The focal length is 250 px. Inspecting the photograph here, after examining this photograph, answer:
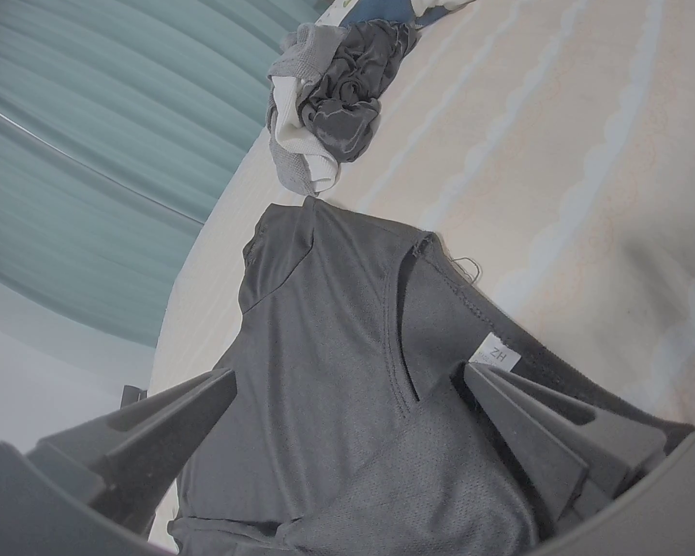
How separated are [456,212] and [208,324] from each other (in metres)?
0.52

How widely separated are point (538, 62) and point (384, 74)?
0.717ft

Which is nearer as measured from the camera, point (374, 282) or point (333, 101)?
point (374, 282)

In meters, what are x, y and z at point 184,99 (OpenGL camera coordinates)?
(-0.931, 0.982, -1.033)

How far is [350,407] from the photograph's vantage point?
0.16 meters

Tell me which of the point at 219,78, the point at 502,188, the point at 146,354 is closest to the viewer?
the point at 502,188

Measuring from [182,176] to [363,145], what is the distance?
5.133ft

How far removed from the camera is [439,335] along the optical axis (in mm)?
138

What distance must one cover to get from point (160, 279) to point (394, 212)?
216.4 centimetres

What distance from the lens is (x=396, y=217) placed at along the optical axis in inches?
7.71

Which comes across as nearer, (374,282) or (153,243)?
(374,282)

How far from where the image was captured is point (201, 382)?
7.8 centimetres

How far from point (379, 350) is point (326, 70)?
12.43 inches

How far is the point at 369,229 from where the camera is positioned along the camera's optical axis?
19.6 centimetres

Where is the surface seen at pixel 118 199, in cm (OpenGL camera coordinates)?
(-152.3, 46.8, -123.4)

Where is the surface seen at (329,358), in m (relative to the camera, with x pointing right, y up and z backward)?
(-0.014, -0.063, -0.194)

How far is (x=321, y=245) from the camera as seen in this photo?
24.2cm

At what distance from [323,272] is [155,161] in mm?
1651

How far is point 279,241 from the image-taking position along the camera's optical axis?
0.32 metres

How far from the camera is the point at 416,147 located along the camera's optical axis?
20.4cm

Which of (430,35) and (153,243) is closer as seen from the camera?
(430,35)

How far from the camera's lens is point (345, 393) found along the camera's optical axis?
17.1 centimetres

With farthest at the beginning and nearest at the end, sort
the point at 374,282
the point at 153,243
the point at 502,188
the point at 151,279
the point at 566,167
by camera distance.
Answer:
the point at 151,279, the point at 153,243, the point at 374,282, the point at 502,188, the point at 566,167
